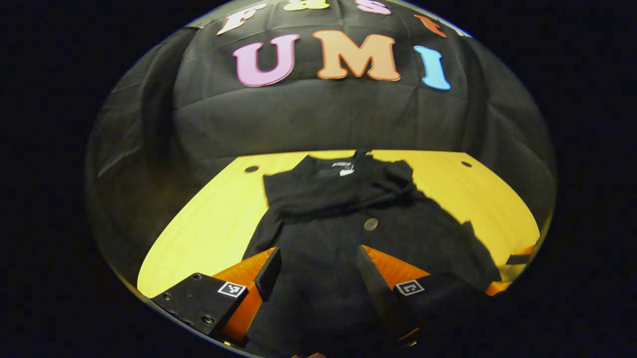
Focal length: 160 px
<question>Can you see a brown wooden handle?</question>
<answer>No.</answer>
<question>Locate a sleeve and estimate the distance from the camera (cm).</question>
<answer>(343,191), 27.7cm</answer>
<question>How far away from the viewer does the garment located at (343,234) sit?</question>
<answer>22.6cm or so.</answer>
